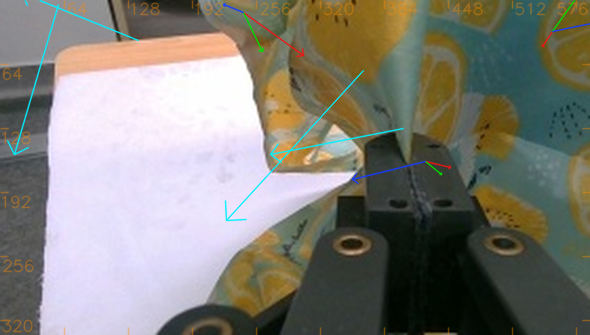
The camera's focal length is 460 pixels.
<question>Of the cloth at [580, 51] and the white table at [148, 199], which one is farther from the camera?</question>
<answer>Between the white table at [148, 199] and the cloth at [580, 51], the object deeper in the scene is the white table.</answer>
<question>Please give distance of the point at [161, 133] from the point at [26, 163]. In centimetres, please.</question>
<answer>Measured in 3D, the distance from the point at [161, 133] to the point at [26, 163] is 101.6 cm.</answer>
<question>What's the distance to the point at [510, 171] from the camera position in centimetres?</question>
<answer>Along the camera's viewing axis, the point at [510, 171] is 15.4 cm out.</answer>
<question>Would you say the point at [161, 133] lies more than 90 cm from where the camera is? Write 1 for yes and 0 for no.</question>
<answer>0</answer>
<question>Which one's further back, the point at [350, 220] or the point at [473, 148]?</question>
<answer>Of the point at [350, 220] and the point at [473, 148], the one with the larger depth is the point at [473, 148].</answer>
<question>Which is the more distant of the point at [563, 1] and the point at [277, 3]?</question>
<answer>Of the pair the point at [563, 1] and the point at [277, 3], the one farther out is the point at [277, 3].</answer>
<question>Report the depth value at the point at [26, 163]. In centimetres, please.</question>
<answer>The point at [26, 163] sits 124.9 cm from the camera.</answer>
